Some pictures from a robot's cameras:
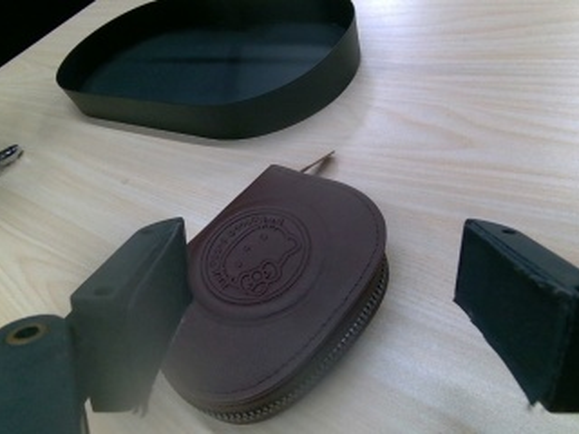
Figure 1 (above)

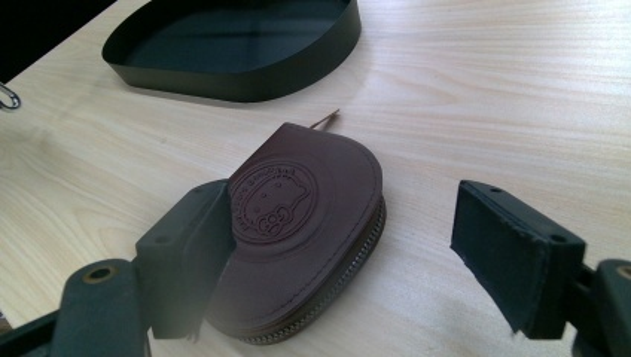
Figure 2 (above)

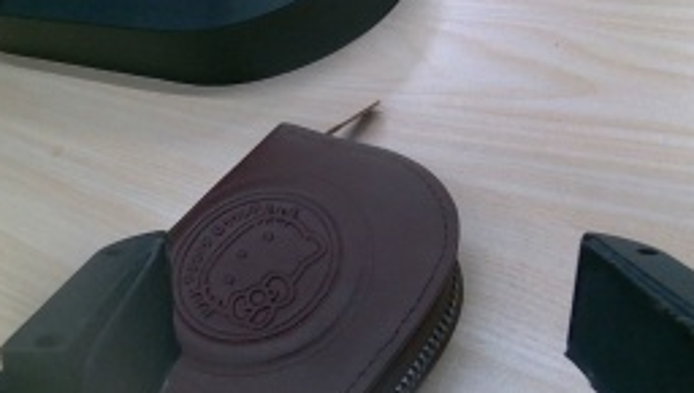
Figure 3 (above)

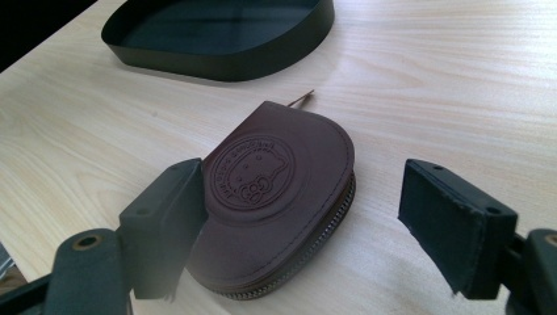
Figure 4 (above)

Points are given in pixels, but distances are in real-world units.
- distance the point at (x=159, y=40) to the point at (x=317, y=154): 0.295 m
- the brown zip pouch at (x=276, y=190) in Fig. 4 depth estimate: 0.144 m
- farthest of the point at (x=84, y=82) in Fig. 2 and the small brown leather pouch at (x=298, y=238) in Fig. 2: The point at (x=84, y=82) in Fig. 2
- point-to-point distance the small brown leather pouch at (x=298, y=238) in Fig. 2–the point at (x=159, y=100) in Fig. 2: 0.235 m
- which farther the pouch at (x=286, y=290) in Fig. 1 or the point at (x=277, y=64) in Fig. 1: The point at (x=277, y=64) in Fig. 1
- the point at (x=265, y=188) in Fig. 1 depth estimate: 0.191 m
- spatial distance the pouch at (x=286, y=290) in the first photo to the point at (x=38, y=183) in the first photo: 0.252 m
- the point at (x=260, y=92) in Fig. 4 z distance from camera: 0.234 m
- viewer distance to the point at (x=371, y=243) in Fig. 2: 0.149 m
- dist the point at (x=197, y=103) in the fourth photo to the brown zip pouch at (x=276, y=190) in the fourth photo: 0.143 m
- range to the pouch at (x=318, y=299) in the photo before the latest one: 0.146 m
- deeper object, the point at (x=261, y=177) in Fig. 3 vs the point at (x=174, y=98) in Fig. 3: The point at (x=174, y=98) in Fig. 3
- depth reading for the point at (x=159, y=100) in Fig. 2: 0.303 m
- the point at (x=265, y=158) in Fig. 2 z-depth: 0.178 m
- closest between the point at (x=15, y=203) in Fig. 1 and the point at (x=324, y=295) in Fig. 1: The point at (x=324, y=295) in Fig. 1
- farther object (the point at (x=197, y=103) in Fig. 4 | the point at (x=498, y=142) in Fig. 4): The point at (x=197, y=103) in Fig. 4
